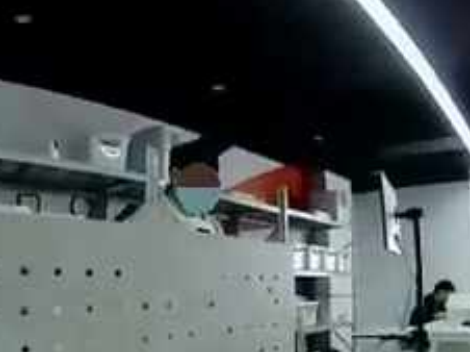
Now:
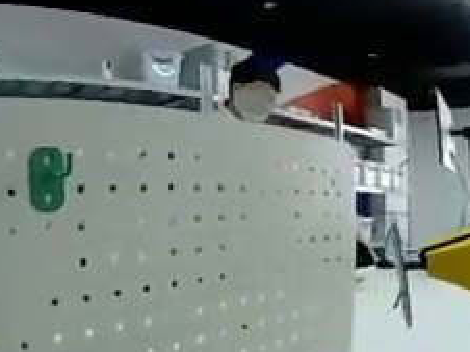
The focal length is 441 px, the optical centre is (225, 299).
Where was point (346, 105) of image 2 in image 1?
[291, 188]
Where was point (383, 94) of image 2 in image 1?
[328, 176]
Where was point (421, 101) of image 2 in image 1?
[365, 182]
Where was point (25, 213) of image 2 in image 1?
out of view
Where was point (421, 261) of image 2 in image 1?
moved
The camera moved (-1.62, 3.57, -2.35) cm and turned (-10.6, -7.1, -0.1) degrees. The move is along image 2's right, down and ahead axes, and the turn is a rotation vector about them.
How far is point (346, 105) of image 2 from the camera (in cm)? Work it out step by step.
Match in image 1: (291, 188)
Lens distortion: too large to triangulate
Estimated depth ≈ 447.4 cm
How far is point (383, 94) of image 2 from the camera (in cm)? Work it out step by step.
Match in image 1: (328, 176)
Lens distortion: too large to triangulate
Estimated depth ≈ 448.7 cm
